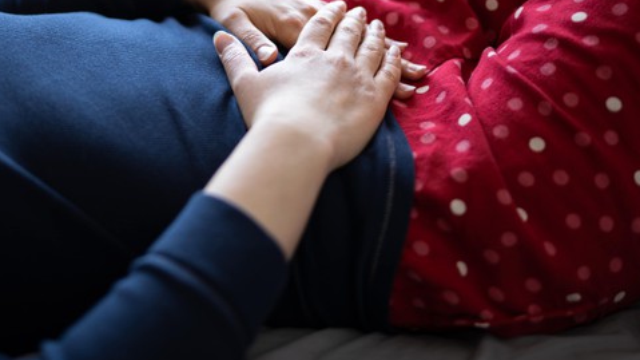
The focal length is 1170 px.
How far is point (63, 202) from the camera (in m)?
0.913
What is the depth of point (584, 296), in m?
0.955
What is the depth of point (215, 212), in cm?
85.6
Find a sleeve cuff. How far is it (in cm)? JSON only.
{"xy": [227, 256], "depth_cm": 83.6}
